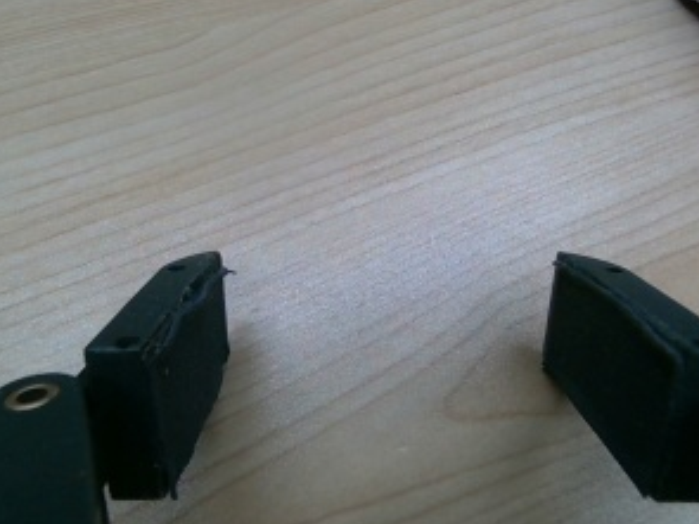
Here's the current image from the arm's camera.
Query: Give me the depth of the spot at pixel (x=446, y=107). (in cm) Just the number.
Result: 14.3
Query: Is the spot at pixel (x=508, y=302) in front of the spot at pixel (x=688, y=77), as seen from the camera? Answer yes or no.
Result: yes
Query: Work out whether the spot at pixel (x=534, y=499) or the spot at pixel (x=157, y=235) is the more distant one.
Result: spot at pixel (x=157, y=235)
